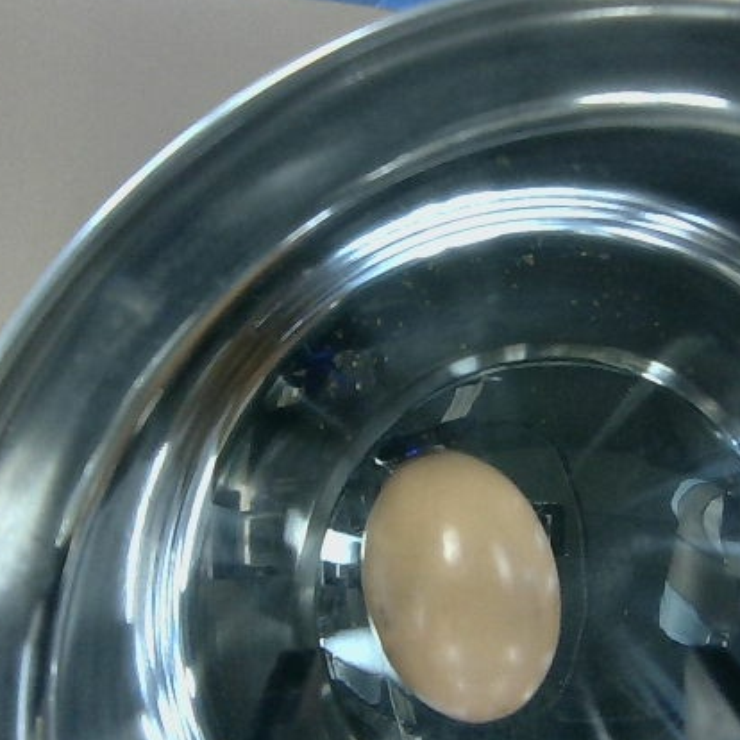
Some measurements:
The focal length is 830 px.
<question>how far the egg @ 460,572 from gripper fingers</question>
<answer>Something like 2.7 cm.</answer>
